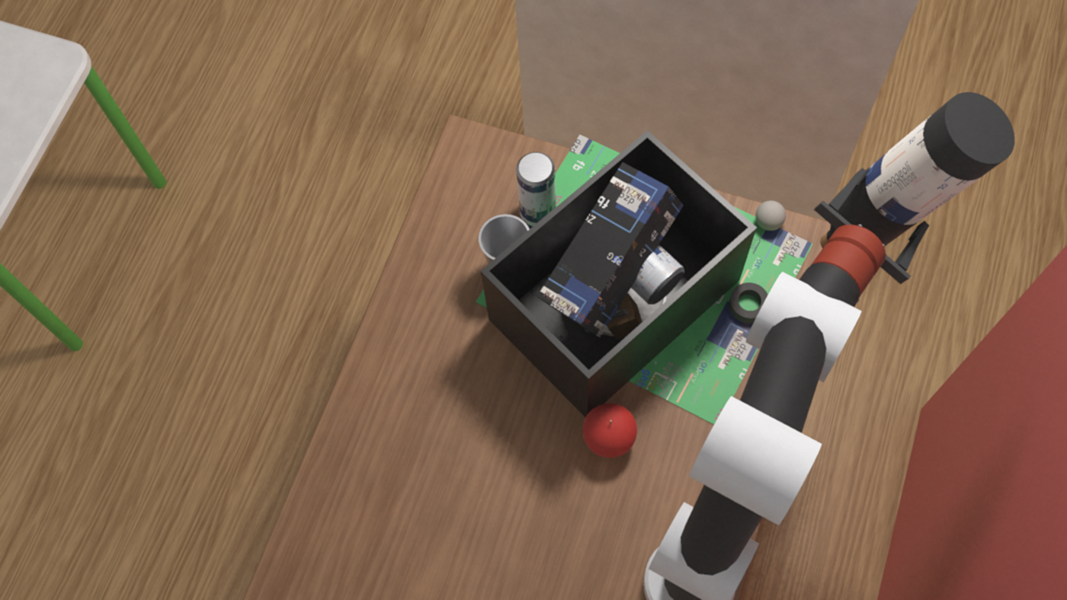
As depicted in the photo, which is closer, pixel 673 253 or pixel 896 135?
pixel 673 253

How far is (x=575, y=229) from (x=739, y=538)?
1.878 ft

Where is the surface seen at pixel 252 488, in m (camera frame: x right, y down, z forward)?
(-0.526, 0.353, 2.263)

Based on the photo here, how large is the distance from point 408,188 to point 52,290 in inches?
29.34

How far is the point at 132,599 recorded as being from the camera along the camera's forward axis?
7.186 feet

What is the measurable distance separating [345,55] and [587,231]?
1.29m

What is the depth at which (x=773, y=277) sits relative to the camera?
1.72 meters

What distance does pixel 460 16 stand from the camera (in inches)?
104.74

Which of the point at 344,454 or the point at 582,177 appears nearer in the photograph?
the point at 344,454

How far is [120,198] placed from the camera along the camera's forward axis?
8.233 feet

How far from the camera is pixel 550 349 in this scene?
1.53 meters

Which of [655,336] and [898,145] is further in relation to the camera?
[655,336]

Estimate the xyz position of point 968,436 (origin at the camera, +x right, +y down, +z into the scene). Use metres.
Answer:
(0.662, 0.208, 1.840)

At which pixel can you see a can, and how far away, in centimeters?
(536,186), 163.8 centimeters

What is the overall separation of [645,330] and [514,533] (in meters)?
0.32

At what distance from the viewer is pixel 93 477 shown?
228.1 cm

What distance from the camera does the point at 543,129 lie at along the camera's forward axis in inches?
96.11

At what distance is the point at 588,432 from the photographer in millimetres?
1581
